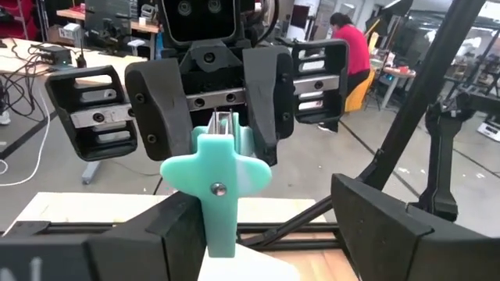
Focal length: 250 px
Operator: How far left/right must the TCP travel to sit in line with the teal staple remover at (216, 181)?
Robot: left by 2.1 centimetres
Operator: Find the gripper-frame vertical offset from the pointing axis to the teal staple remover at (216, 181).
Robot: up by 1.7 centimetres
